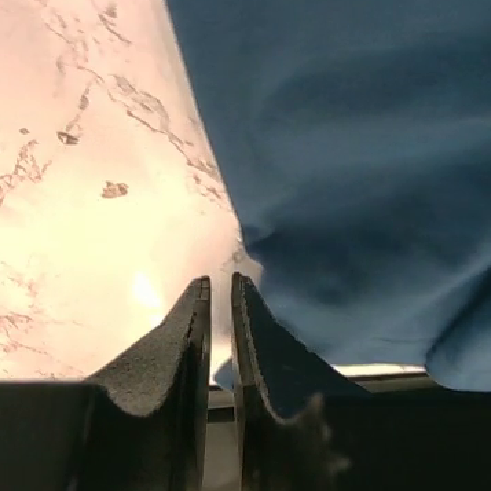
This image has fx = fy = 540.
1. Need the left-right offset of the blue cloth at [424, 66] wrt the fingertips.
It's 5.7 cm right.
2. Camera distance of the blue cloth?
It's roughly 14.9 cm from the lens.
